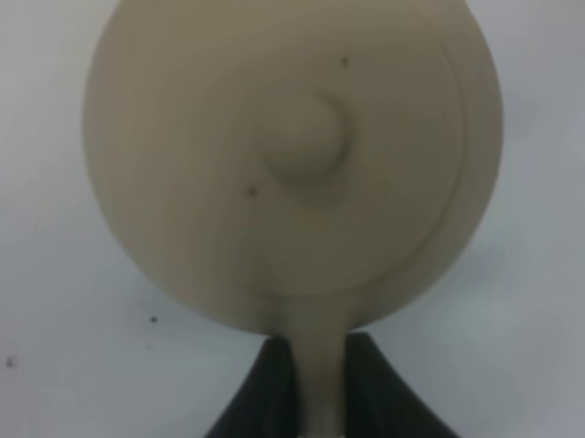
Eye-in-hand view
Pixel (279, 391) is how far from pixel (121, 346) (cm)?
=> I get 16.0cm.
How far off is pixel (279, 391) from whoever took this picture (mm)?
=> I'd estimate 94mm.
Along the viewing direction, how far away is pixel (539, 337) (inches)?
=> Somewhere near 11.8in.
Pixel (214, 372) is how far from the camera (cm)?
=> 25.0cm or so.
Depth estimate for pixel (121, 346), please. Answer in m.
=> It's roughly 0.236m from the lens.
